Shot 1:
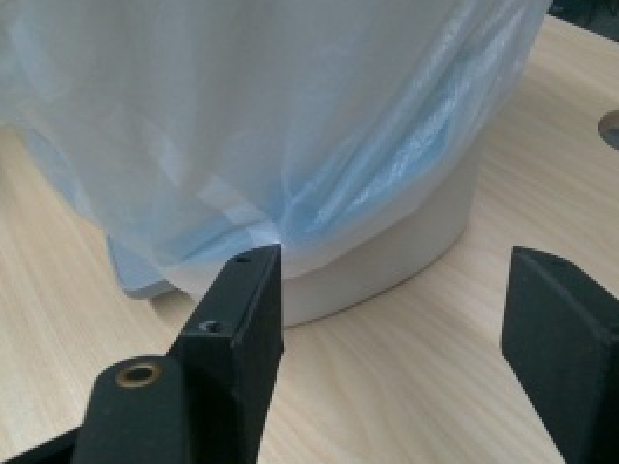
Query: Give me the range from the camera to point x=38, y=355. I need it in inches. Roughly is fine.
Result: 12
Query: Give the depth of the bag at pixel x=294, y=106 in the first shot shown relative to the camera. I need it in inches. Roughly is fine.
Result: 6
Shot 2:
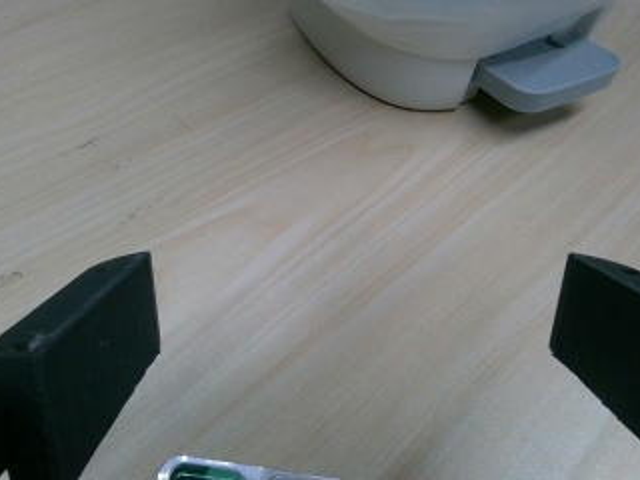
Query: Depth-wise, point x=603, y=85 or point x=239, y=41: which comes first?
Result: point x=603, y=85
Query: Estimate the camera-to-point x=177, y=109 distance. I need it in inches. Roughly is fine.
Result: 9
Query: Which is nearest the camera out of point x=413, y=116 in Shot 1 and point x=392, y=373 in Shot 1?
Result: point x=413, y=116 in Shot 1
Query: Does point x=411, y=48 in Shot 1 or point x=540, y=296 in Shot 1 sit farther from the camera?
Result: point x=411, y=48 in Shot 1
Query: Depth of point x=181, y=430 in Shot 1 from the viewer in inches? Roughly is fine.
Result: 2
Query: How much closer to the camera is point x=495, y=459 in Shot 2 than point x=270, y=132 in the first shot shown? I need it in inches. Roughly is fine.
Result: 1
